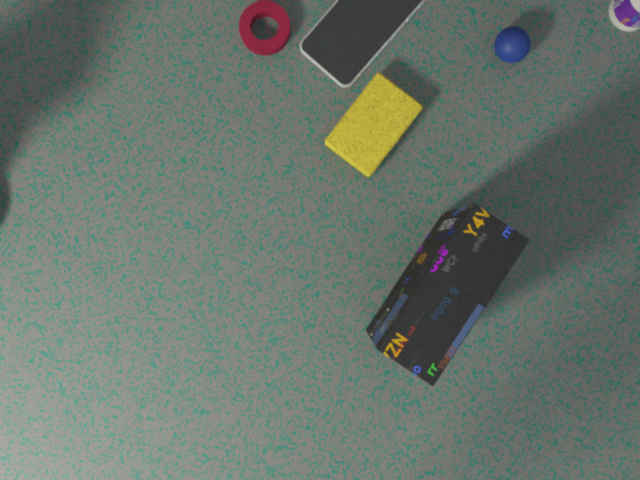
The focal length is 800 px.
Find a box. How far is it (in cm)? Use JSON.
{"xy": [445, 290], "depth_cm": 72.2}
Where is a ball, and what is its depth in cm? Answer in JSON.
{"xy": [512, 44], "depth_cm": 87.5}
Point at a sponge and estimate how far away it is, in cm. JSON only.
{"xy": [373, 125], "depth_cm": 88.6}
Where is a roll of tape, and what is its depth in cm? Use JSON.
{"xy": [260, 12], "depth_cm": 89.6}
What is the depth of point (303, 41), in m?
0.91
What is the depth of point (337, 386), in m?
0.91
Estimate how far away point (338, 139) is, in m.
0.89
